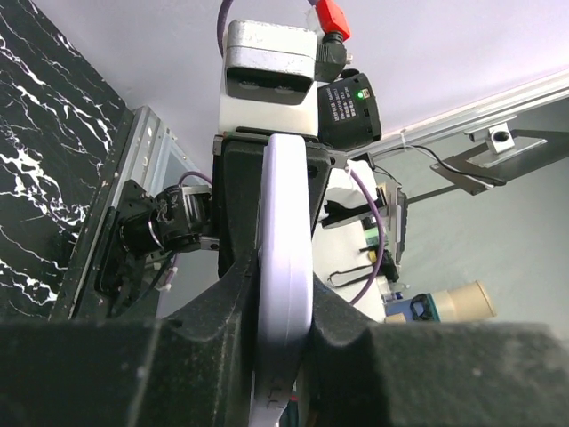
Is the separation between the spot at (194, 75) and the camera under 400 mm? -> no
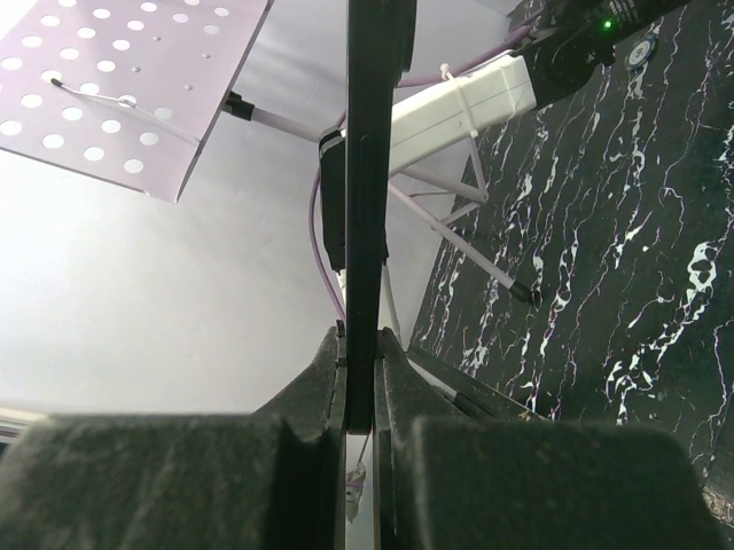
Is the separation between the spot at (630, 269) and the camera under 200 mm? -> no
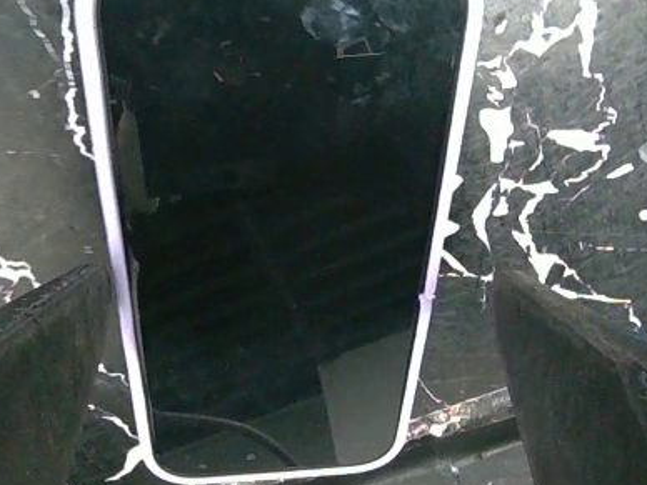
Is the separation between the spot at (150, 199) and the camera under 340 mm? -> yes
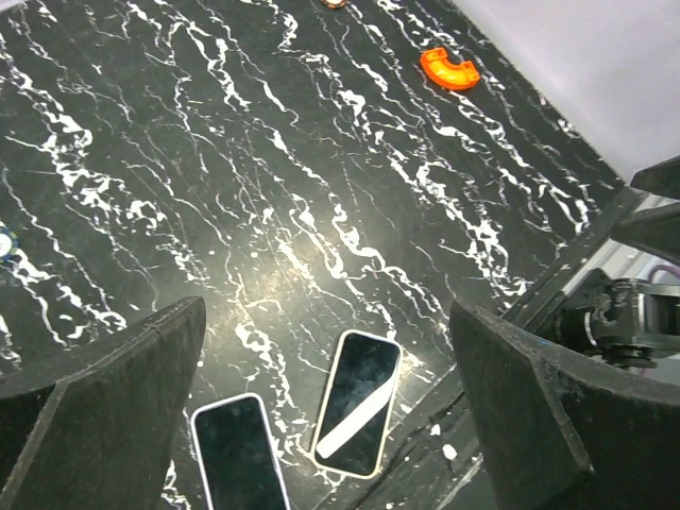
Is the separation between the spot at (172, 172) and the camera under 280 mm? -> no
